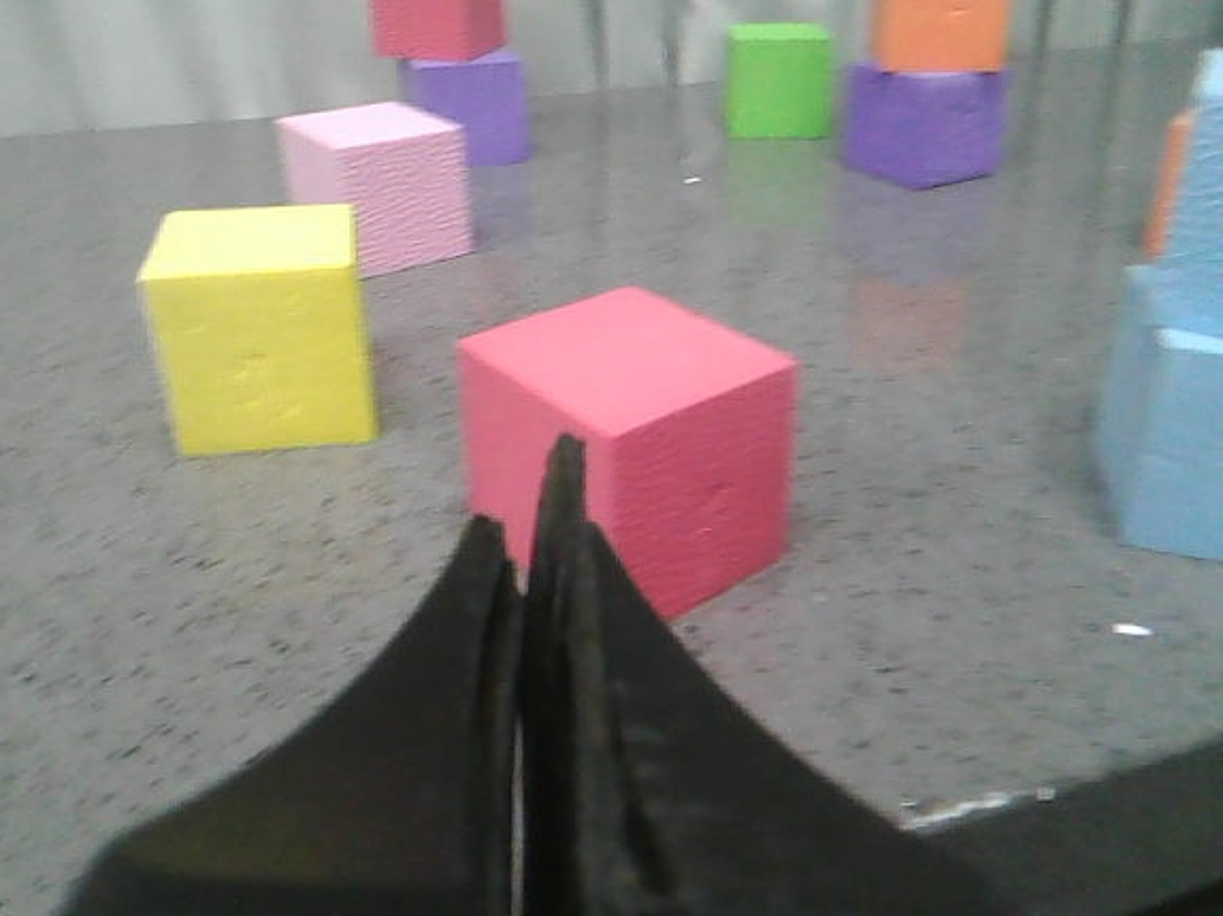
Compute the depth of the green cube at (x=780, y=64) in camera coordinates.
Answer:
0.647 m.
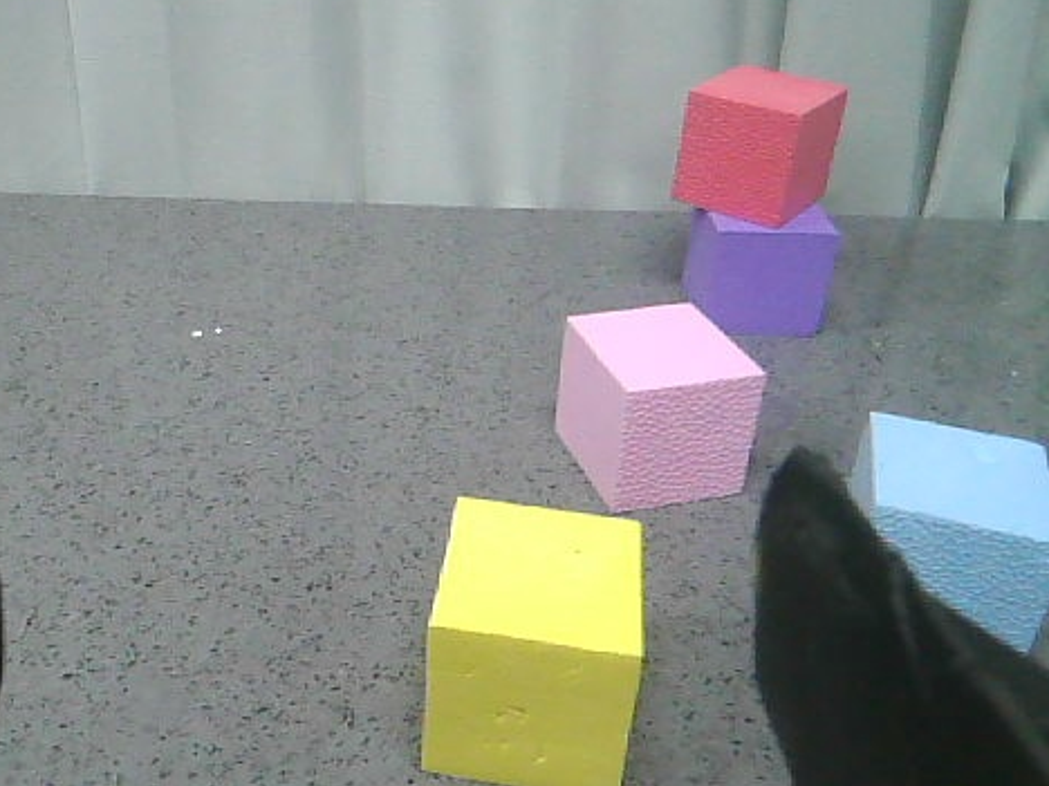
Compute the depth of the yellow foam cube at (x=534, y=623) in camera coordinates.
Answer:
0.312 m.
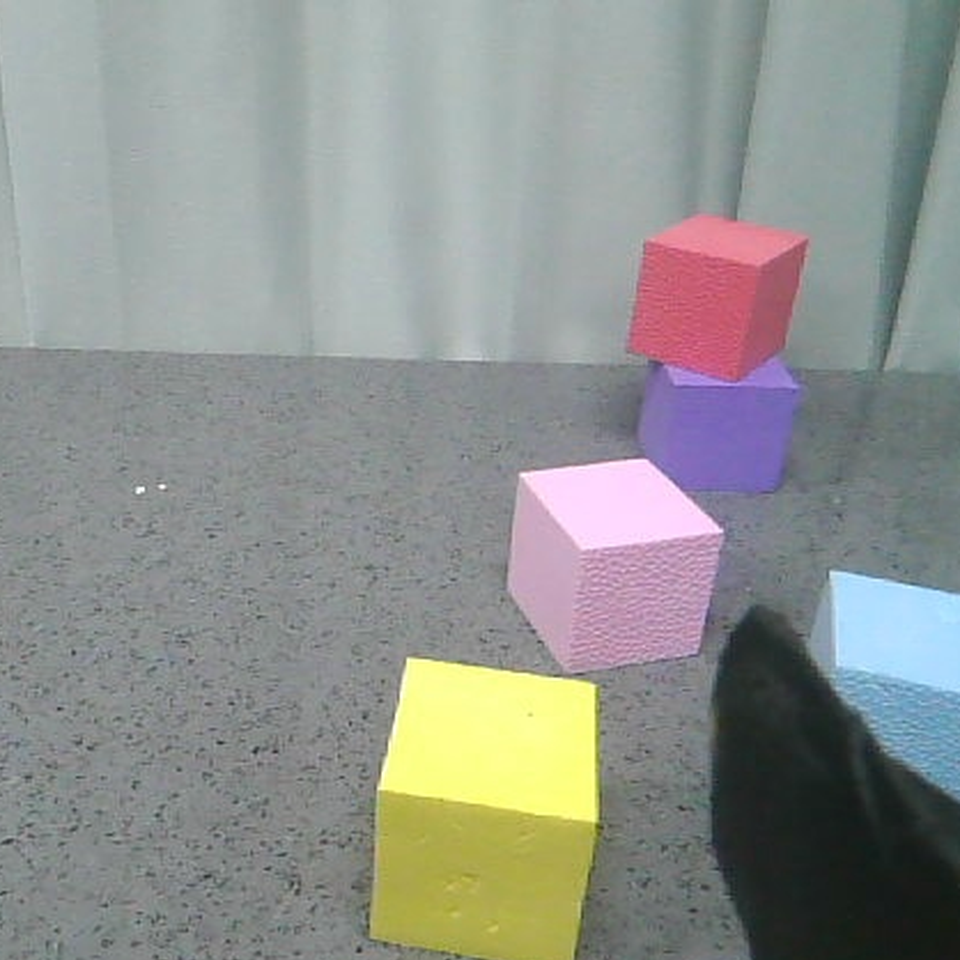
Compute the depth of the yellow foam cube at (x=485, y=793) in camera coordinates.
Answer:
0.310 m.
